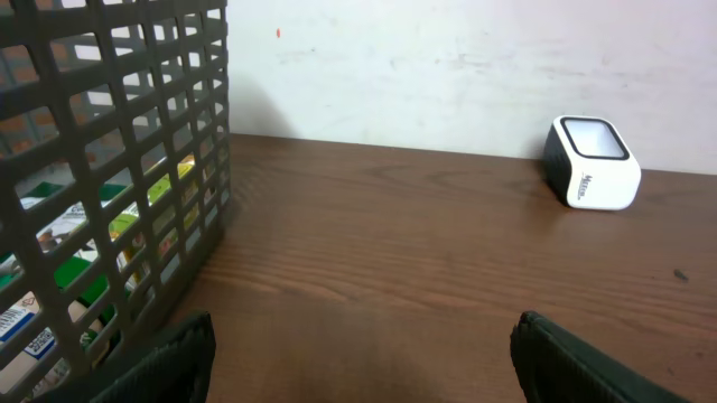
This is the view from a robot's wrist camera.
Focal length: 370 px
When the surface at column 668, row 39 and the surface at column 543, row 275 are compared by distance to the camera, the closer is the surface at column 543, row 275.
Measured from the camera, the surface at column 577, row 288 is 34.6 centimeters away.
Given the surface at column 133, row 287 and the surface at column 396, row 265, the farther one from the lens is the surface at column 396, row 265.
Of the surface at column 310, row 61 and the surface at column 482, row 241, the more distant from the viewpoint is the surface at column 310, row 61.
